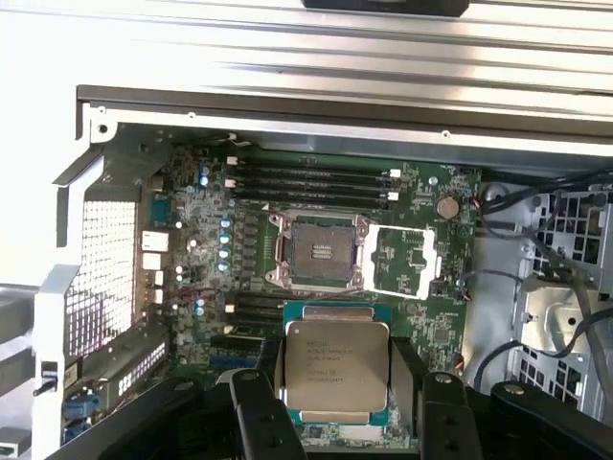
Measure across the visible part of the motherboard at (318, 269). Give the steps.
Physical span ≈ 27.6 cm
Endpoints: (172, 256), (458, 283)
Span in the image = √((458 − 172)² + (283 − 256)²) = 287 px
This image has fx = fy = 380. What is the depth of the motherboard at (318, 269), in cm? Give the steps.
Depth = focal length × physical span ÷ span in the image = 380 × 27.6 ÷ 287 = 36.5 cm
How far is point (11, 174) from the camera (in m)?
0.383
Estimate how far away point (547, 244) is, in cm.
34.8
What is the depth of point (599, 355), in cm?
25.1
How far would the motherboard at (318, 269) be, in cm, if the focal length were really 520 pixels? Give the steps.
Depth = focal length × physical span ÷ span in the image = 520 × 27.6 ÷ 287 = 50.0 cm
